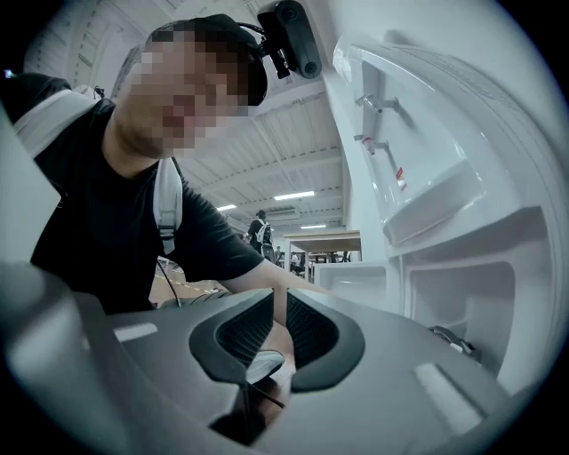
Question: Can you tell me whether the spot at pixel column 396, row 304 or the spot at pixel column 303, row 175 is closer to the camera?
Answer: the spot at pixel column 396, row 304

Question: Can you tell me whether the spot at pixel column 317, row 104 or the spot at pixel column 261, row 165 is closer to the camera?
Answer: the spot at pixel column 317, row 104

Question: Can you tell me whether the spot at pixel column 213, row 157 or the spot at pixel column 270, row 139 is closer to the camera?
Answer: the spot at pixel column 270, row 139

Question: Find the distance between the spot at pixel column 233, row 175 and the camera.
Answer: 12 ft

